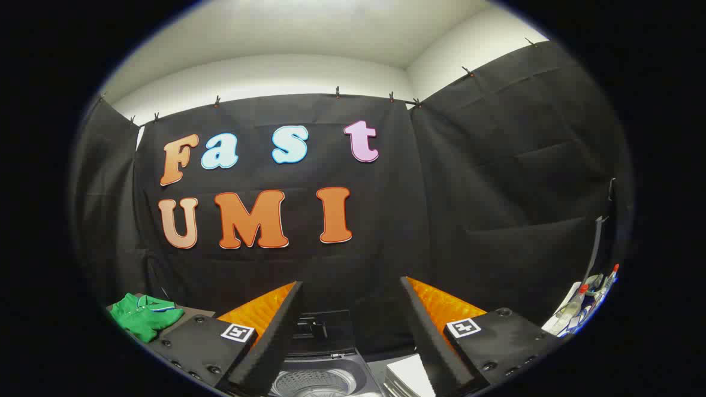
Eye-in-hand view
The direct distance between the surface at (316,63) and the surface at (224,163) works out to 1313 mm.
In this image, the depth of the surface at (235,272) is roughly 835 mm.
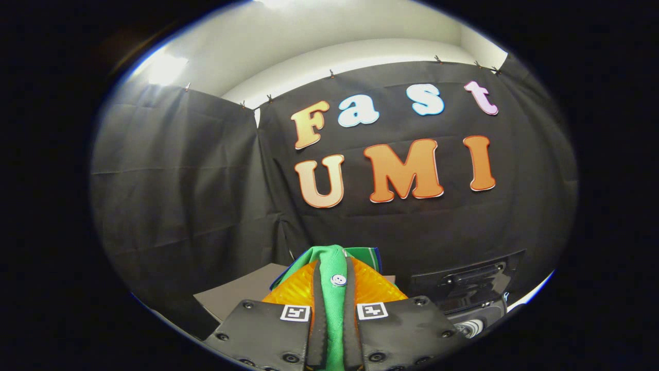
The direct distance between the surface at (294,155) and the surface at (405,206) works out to 802 mm.
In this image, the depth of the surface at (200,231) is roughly 687 mm.
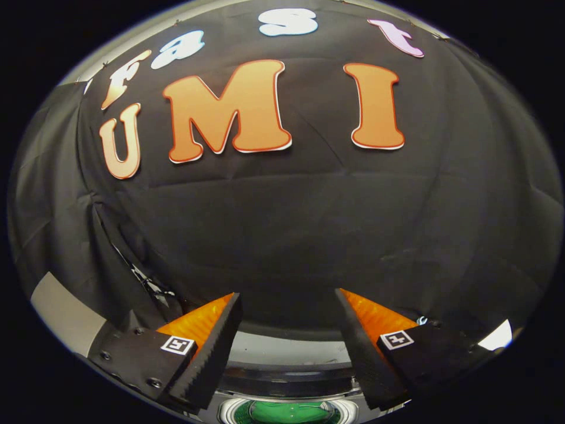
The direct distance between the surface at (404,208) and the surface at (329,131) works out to 336 mm.
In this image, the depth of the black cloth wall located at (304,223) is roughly 555 mm.
